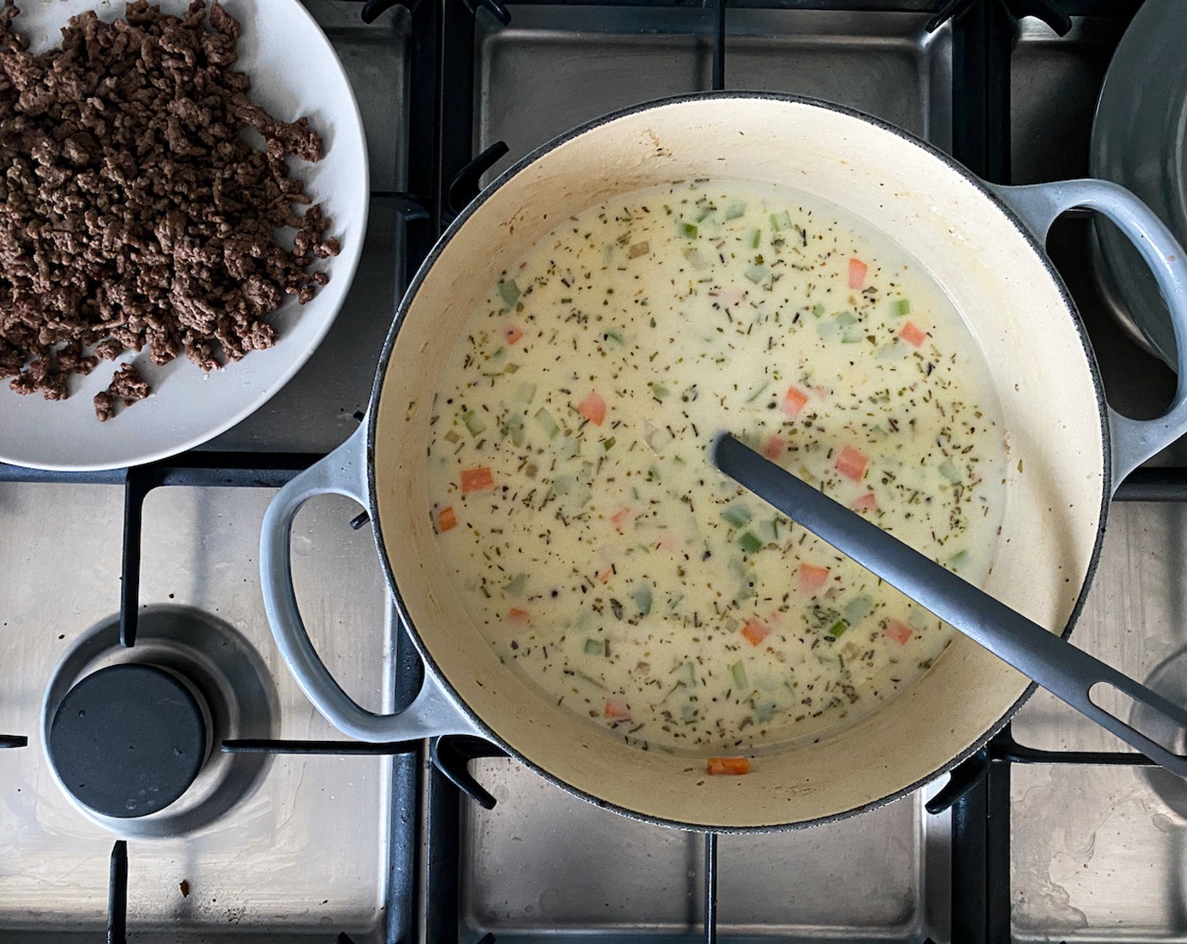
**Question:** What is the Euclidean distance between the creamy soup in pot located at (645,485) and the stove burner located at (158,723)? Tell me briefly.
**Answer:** Around 0.214 metres.

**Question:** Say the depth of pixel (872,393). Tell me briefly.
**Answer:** Pixel (872,393) sits about 0.559 metres away.

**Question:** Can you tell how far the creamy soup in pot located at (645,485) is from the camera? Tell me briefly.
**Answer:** Somewhere near 0.553 metres.

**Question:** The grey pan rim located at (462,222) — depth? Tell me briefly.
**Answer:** I'd say 0.494 metres.

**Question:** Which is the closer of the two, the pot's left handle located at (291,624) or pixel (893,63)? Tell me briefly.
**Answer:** Pretty sure it's the pot's left handle located at (291,624).

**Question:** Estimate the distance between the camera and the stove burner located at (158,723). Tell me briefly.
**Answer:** The stove burner located at (158,723) sits about 0.540 metres away.

